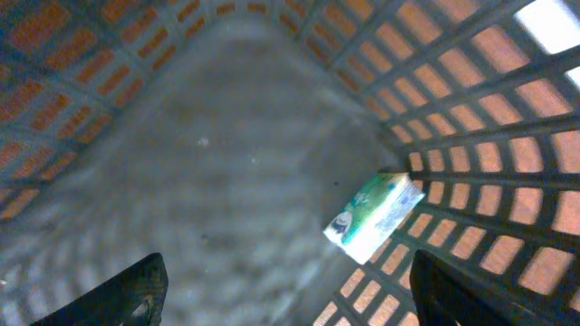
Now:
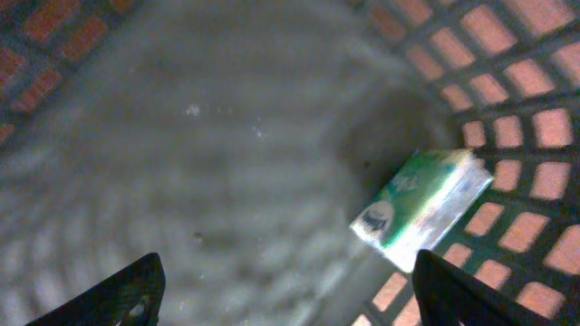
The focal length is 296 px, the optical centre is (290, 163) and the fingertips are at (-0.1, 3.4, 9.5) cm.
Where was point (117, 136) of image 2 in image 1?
[146, 160]
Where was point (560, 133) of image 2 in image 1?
[464, 163]
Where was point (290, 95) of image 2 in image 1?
[277, 131]
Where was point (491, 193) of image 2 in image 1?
[425, 206]
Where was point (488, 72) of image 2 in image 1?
[417, 118]
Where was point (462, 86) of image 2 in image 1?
[404, 126]
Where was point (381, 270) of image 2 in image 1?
[347, 266]
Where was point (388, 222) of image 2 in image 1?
[347, 227]
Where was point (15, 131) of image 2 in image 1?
[76, 157]
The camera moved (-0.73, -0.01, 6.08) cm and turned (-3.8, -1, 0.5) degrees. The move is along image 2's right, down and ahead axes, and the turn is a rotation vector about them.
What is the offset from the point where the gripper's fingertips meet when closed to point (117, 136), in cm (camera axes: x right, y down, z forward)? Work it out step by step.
Same point in image 1: (146, 160)
Lens distortion: small
With the camera's turn undone = (146, 160) rotated by (3.8, 1, -0.5) degrees = (152, 142)
Parallax in x = 152 − 117 = 35 px
Pixels from centre = 152 − 290 = -138 px
Depth = (focal length × move right − pixels from centre × move ahead) / parallax = (296 × (-0.73) − (-138) × 6.08) / 35 = (-216.08 − (-839.04)) / 35 = 622.96 / 35 = 17.8 cm
Right of the camera ≈ -10.6 cm
Down from the camera ≈ -1.6 cm
Offset = (right, down, depth) − fingertips = (-10.6, -1.6, 17.8) − (-0.1, 3.4, 9.5) = (-10.5, -5.0, 8.3) cm
Between the fingers? no
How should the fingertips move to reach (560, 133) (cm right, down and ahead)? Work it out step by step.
Same point in image 1: (464, 163)
Lens distortion: small
With the camera's turn undone = (464, 163) rotated by (3.8, 1, -0.5) degrees = (471, 142)
Parallax in x = 471 − 560 = -89 px
Pixels from centre = 471 − 290 = 181 px
Depth = (focal length × move right − pixels from centre × move ahead) / parallax = (296 × (-0.73) − 181 × 6.08) / (-89) = (-216.08 − 1100.48) / (-89) = -1316.56 / (-89) = 14.8 cm
Right of the camera ≈ 13.7 cm
Down from the camera ≈ -1.5 cm
Offset = (right, down, depth) − fingertips = (13.7, -1.5, 14.8) − (-0.1, 3.4, 9.5) = (13.8, -4.9, 5.3) cm
Between the fingers? no
